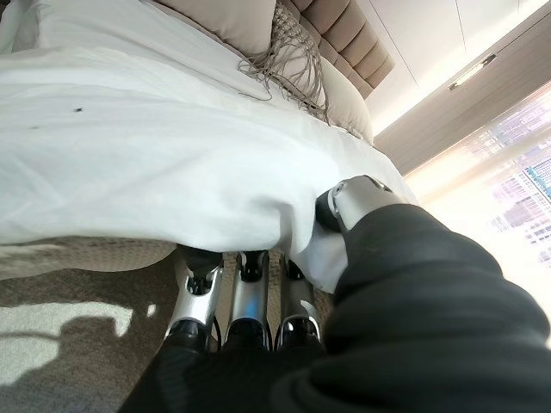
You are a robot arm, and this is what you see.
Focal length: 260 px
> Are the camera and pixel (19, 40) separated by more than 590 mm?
no
